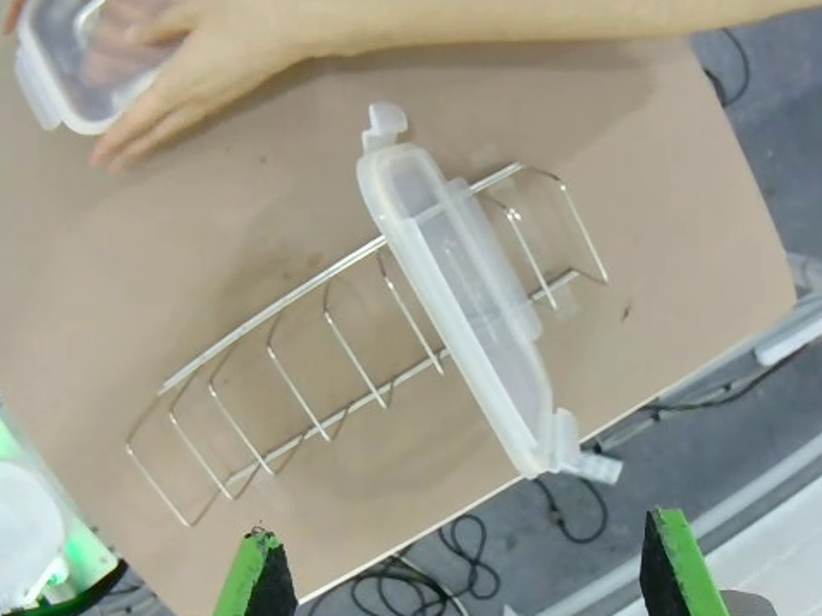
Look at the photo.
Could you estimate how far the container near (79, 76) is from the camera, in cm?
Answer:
about 35.6 centimetres
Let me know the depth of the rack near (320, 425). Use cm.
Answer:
about 43.7 centimetres
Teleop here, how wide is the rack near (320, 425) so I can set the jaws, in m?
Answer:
about 0.096 metres
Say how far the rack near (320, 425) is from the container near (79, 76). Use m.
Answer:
about 0.333 metres
